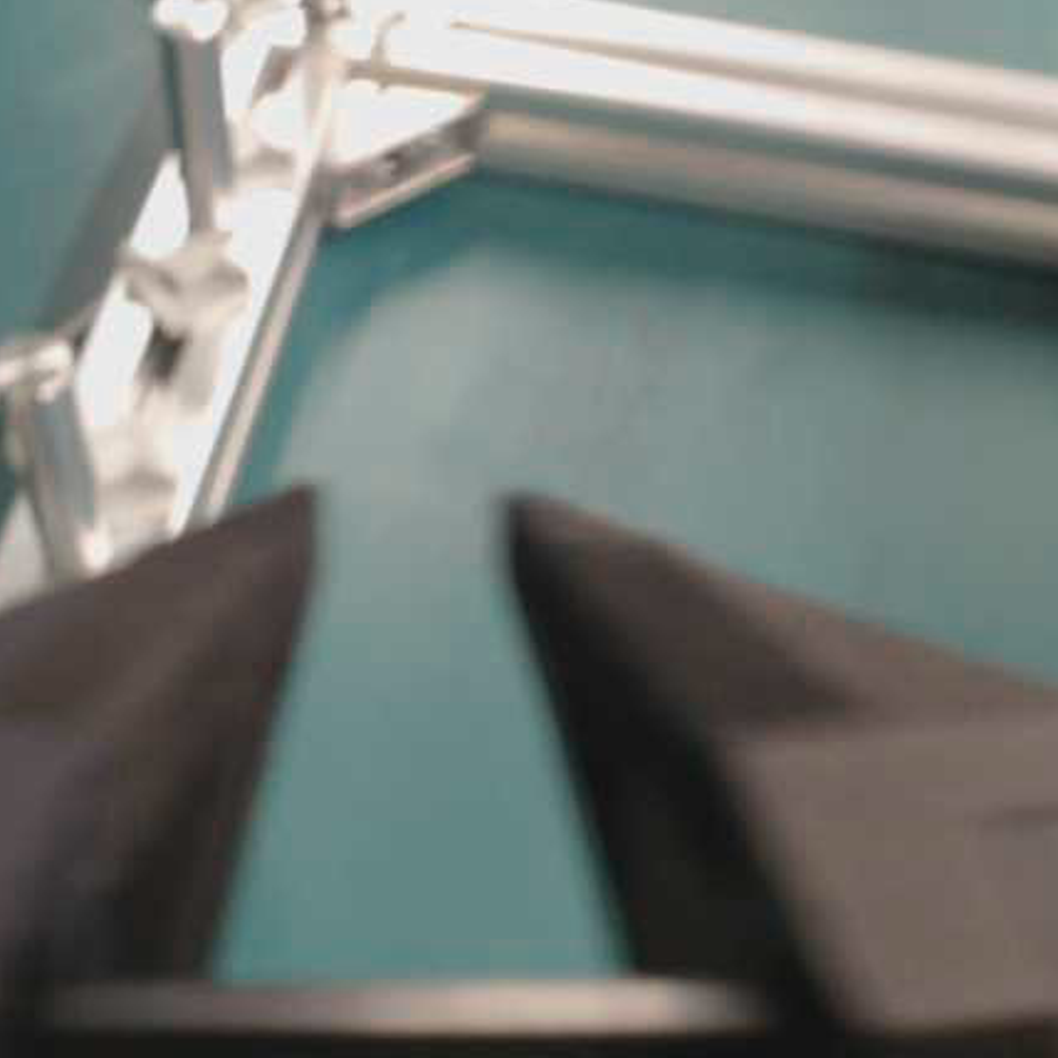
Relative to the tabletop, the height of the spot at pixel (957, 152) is 2.7 centimetres.
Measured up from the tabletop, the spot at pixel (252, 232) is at 3.1 centimetres.
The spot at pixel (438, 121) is 2.3 centimetres above the tabletop.
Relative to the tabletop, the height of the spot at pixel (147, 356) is 2.8 centimetres.
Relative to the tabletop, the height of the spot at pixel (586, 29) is 3.2 centimetres.
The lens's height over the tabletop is 26.3 centimetres.
